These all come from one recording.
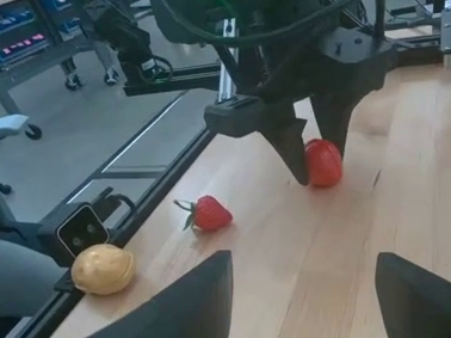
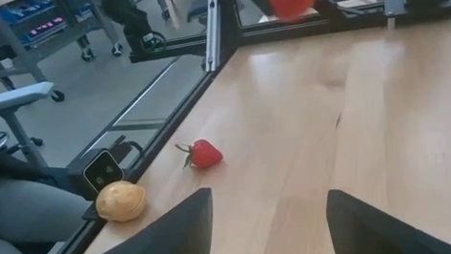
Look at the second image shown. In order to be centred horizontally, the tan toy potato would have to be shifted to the right.
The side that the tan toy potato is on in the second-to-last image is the left.
